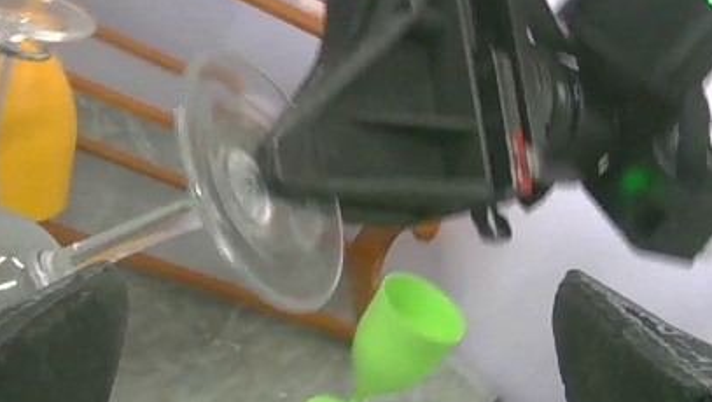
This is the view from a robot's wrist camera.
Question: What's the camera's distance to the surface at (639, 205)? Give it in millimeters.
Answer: 359

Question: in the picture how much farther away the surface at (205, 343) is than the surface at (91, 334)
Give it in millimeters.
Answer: 609

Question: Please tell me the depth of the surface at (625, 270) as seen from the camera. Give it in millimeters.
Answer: 855

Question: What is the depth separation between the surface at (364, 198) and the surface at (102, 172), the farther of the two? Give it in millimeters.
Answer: 625

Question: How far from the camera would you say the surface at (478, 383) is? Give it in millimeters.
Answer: 916

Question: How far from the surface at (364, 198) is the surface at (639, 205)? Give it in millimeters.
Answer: 192

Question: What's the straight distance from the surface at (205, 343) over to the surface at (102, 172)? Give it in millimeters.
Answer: 243

